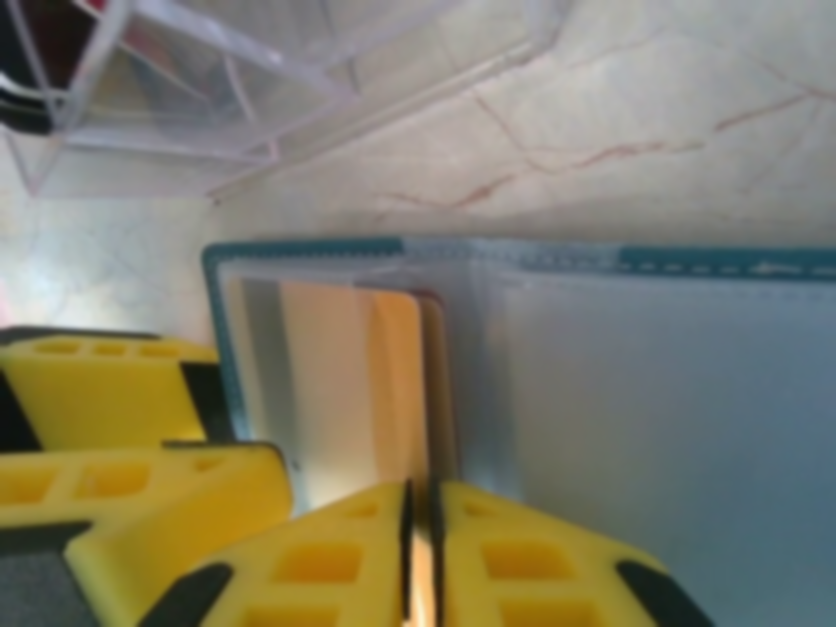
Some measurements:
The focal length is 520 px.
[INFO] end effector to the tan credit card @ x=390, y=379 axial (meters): 0.014
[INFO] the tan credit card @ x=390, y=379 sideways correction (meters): left: 0.005
